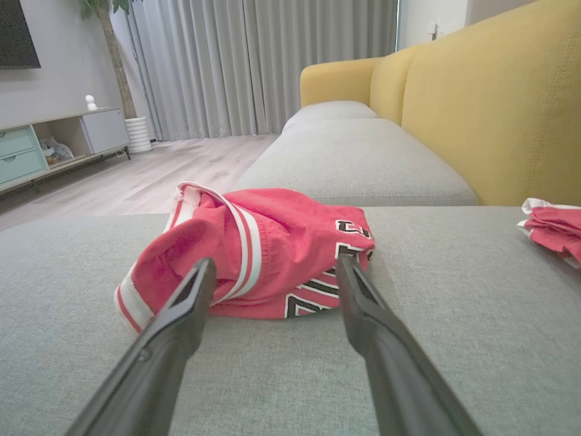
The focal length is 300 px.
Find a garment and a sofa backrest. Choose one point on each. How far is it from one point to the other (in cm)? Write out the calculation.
Garment: pixel (275, 237), depth ≈ 21.9 cm
Sofa backrest: pixel (530, 97), depth ≈ 48.9 cm
Gap across the image ≈ 50.0 cm
Depth gap = 48.9 - 21.9 = 27.0 cm
Total distance = √(gap across the image² + depth gap²) = √(50.0² + 27.0²) = 56.8 cm
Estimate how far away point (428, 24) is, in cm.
195.7
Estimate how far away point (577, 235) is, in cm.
25.3
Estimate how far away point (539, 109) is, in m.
0.48
